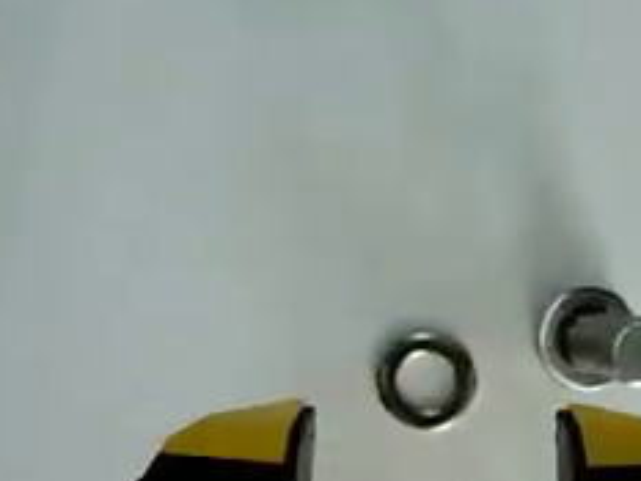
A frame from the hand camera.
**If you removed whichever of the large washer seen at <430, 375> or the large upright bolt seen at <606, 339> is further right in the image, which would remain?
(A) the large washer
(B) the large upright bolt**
A

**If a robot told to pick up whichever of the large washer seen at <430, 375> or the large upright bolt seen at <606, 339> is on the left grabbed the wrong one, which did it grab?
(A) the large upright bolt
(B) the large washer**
A

